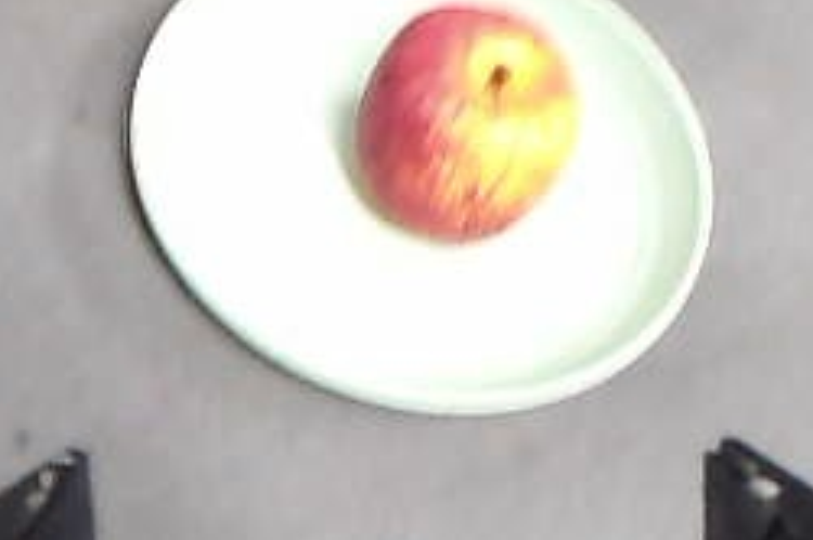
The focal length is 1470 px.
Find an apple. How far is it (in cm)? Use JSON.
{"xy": [466, 115], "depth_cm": 46.0}
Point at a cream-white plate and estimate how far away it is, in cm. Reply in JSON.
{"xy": [512, 323], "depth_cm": 48.9}
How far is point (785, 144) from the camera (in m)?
0.562
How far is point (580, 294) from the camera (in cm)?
50.0
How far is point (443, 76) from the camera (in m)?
0.465
